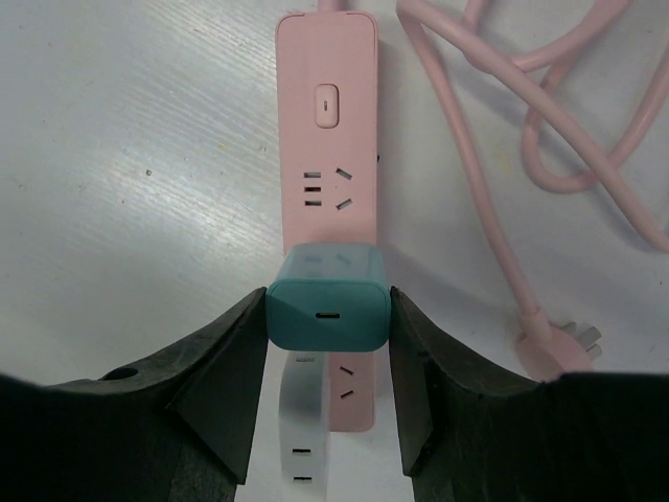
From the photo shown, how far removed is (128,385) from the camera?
0.065m

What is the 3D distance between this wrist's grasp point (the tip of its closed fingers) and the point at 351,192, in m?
0.058

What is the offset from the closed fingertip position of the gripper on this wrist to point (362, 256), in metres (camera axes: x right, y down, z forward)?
(0.013, -0.015, 0.009)

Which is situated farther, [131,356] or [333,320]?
[131,356]

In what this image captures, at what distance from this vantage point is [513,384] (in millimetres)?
68

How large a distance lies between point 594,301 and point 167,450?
0.223 meters

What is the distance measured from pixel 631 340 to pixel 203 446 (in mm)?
233

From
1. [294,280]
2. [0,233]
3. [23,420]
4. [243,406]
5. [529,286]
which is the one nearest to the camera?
[23,420]

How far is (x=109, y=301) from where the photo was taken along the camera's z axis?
23.9 cm

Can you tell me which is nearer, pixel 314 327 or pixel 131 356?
pixel 314 327

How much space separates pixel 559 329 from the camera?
0.203 m

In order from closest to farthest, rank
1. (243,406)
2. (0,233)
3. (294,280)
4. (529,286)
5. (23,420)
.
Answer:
(23,420) < (243,406) < (294,280) < (529,286) < (0,233)

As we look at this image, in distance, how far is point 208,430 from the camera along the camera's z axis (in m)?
0.082

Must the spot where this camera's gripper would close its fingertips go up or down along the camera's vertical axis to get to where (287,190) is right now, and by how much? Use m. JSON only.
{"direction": "up", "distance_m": 0.045}

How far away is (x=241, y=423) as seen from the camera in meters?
0.108

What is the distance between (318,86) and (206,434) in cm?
14.4

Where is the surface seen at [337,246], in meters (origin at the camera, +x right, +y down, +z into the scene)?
(-0.002, -0.001, 0.173)

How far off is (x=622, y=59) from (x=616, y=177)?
64 millimetres

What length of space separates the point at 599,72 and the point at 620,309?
121 millimetres

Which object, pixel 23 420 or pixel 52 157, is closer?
pixel 23 420

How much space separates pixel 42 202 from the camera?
22.7cm

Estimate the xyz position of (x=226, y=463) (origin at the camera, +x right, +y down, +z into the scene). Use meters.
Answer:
(-0.027, 0.050, 0.094)

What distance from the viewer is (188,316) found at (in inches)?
9.33

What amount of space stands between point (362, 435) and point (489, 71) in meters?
0.207

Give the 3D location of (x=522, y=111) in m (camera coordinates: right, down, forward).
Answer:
(0.087, -0.067, 0.198)

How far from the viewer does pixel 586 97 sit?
0.638 ft

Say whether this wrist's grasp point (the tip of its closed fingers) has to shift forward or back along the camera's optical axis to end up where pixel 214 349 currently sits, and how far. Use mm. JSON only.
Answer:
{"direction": "back", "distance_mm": 59}
